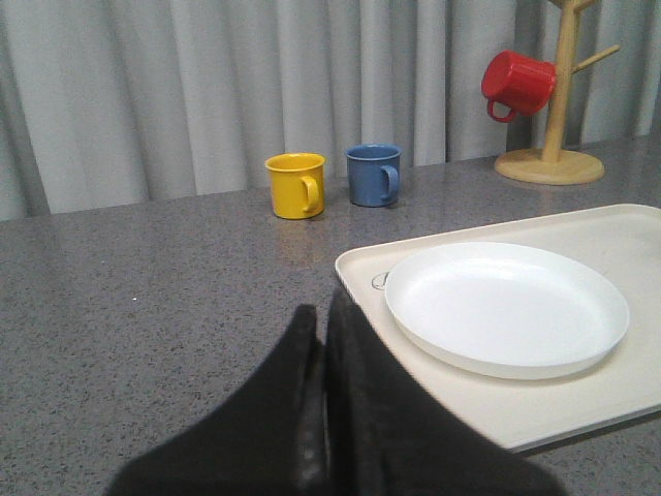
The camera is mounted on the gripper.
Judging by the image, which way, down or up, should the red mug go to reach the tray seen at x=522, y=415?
Down
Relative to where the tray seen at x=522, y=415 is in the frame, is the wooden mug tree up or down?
Up
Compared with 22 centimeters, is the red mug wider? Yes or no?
No
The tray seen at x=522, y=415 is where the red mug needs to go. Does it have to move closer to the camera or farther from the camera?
Closer
